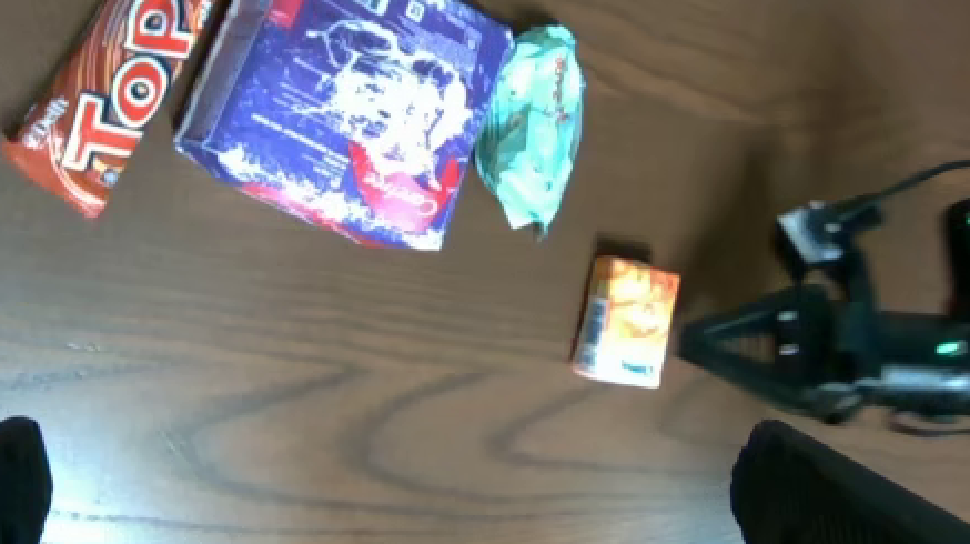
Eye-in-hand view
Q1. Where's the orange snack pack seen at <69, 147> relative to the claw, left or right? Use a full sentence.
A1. For alignment with the orange snack pack seen at <69, 147>, the direction of travel is left.

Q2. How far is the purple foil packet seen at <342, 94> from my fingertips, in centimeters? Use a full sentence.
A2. Right now, the purple foil packet seen at <342, 94> is 23.8 centimetres from the gripper tips.

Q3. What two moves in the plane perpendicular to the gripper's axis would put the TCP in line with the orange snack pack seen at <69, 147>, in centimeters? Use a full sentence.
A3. It's 13.4 centimetres left and 3.9 centimetres down in the gripper's frame.

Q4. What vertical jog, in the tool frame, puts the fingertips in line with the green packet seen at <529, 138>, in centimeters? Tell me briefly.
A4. It's 6.3 centimetres down.

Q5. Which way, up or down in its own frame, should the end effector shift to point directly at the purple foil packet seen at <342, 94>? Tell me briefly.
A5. It's down in the gripper's frame.

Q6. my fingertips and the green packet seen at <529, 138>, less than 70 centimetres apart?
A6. yes

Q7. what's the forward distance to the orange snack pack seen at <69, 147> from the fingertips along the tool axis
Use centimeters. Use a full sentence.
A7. In the pointing direction, the distance still to close between the jaws and the orange snack pack seen at <69, 147> is 21.0 centimetres.

